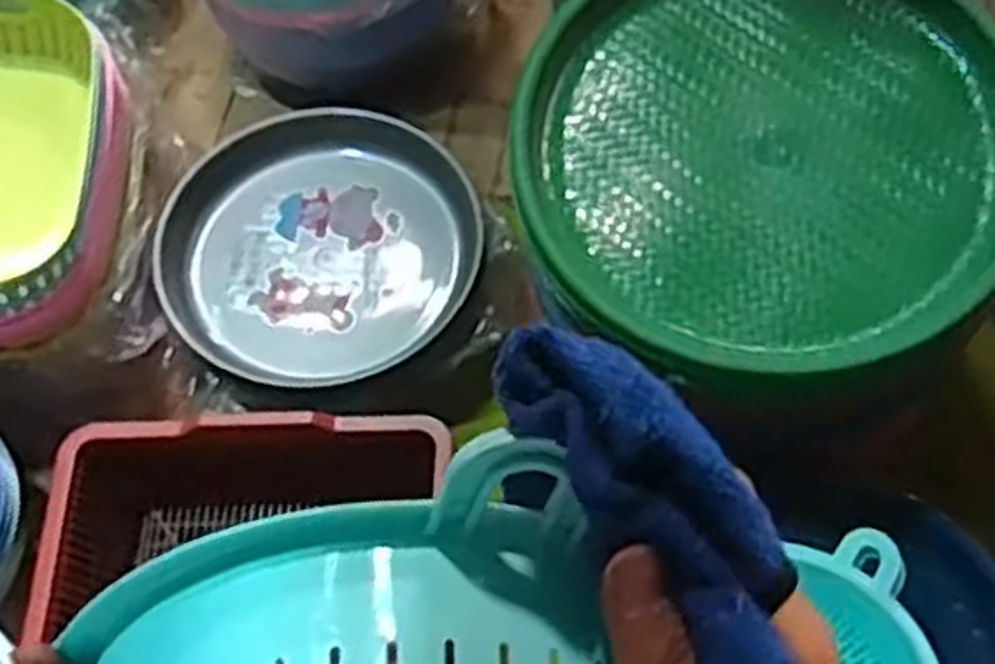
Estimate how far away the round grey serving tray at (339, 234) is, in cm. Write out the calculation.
Edge pixels: (151, 250), (485, 250)
Physical span ~ 32.0 cm
Span in the image = 485 - 151 = 334 px
Focal length ~ 1070 px
Depth = focal length * physical span / span in the image = 1070 * 32.0 / 334 = 102.5 cm
